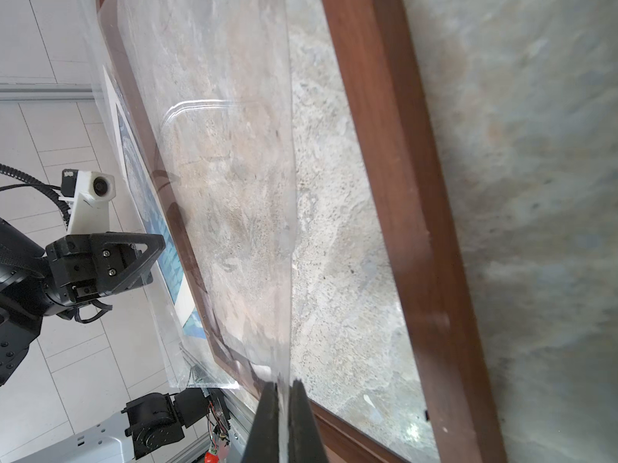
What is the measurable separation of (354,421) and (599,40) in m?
0.173

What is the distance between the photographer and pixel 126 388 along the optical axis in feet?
2.229

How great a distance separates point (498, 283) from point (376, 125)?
0.056 m

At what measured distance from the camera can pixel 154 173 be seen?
13.31 inches

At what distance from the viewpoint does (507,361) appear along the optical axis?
8.3 cm

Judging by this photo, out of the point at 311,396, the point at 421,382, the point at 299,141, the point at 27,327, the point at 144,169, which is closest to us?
the point at 421,382

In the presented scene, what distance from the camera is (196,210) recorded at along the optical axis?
0.274m

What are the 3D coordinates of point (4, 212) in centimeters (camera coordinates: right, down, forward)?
(-77.3, -4.7, 59.9)

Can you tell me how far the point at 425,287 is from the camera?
0.084 meters

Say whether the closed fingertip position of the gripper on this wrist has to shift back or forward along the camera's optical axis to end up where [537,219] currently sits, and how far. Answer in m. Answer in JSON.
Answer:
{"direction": "back", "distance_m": 0.020}

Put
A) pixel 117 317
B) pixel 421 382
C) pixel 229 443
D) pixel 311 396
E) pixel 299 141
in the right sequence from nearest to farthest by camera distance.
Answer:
pixel 421 382, pixel 299 141, pixel 311 396, pixel 229 443, pixel 117 317

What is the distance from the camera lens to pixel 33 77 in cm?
62.7

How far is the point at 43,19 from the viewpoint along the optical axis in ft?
1.718

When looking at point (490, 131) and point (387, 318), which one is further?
point (387, 318)

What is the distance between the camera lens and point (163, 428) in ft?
1.396

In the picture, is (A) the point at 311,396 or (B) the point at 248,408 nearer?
(A) the point at 311,396

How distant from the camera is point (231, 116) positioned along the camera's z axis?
0.549 feet

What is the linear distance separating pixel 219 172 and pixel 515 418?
0.209 m

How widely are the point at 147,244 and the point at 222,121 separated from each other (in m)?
0.190

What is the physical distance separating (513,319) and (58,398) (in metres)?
0.954

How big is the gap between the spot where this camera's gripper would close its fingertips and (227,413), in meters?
0.451

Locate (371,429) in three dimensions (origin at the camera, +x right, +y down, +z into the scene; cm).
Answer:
(3.5, 10.4, 14.2)

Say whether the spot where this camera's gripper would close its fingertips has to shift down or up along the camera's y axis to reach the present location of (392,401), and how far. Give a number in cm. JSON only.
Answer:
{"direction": "down", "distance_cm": 2.1}

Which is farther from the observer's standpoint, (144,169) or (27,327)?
(144,169)

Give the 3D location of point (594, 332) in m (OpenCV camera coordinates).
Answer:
(0.069, 0.023, 0.067)

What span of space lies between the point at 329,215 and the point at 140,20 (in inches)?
10.81

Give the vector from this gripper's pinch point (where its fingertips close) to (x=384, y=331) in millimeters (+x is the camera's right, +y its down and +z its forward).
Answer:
(42, -14, 27)
